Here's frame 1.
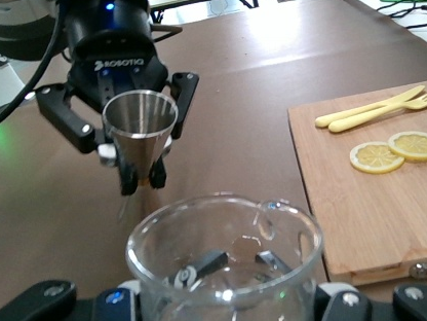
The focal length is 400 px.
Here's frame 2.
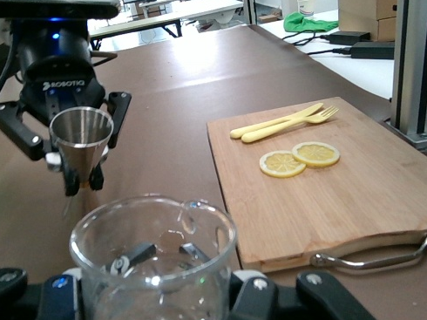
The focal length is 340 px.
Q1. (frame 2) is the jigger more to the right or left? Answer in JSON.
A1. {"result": "left"}

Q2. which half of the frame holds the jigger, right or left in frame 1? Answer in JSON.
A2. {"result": "left"}

